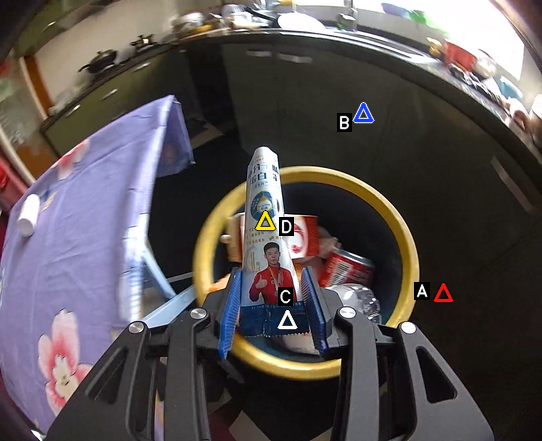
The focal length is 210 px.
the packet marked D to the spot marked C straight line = 0.056 m
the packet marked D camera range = 0.122 m
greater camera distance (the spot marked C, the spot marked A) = The spot marked A
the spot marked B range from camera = 0.404 m
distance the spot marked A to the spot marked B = 0.566 m
